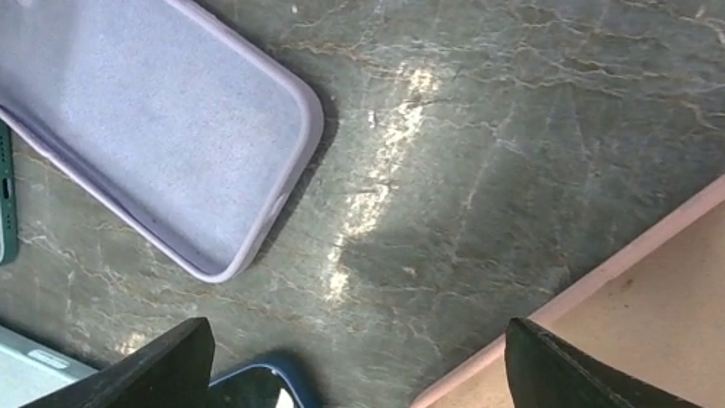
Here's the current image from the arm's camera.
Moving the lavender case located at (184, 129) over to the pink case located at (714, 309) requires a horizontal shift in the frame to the right.
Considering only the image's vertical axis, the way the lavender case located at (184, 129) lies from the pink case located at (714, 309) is up.
